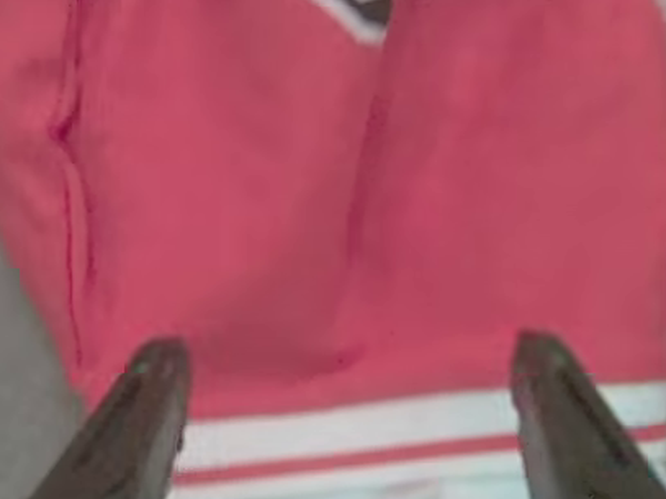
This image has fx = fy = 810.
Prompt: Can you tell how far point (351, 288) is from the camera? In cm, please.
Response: 16.9 cm from the camera.

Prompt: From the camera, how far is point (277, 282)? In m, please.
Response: About 0.164 m.

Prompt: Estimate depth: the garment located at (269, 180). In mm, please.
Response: Somewhere near 166 mm.

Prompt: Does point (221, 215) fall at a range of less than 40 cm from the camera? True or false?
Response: True

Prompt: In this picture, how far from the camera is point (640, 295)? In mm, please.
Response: 159 mm from the camera.

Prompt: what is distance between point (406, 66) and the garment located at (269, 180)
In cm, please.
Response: Looks like 4.4 cm.

